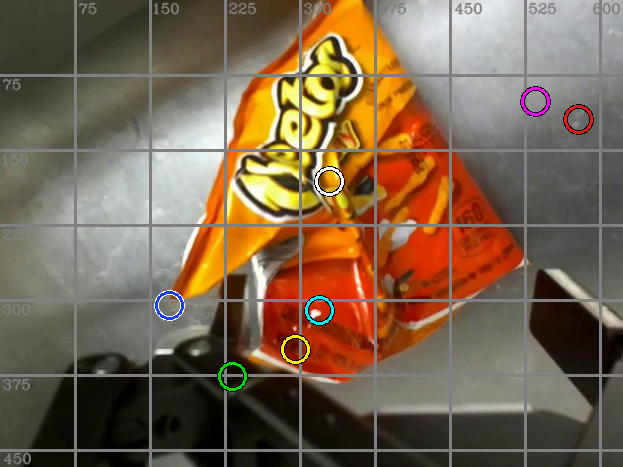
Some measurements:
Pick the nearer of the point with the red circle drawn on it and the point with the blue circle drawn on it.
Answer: The point with the red circle drawn on it.
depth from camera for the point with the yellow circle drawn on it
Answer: 0.174 m.
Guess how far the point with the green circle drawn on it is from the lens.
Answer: 0.100 m.
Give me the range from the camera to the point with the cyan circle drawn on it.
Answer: 0.176 m.
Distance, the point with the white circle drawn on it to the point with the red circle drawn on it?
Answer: 0.100 m.
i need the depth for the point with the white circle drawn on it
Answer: 0.150 m.
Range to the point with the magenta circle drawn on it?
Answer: 0.190 m.
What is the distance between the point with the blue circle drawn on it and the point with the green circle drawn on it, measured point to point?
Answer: 0.147 m.
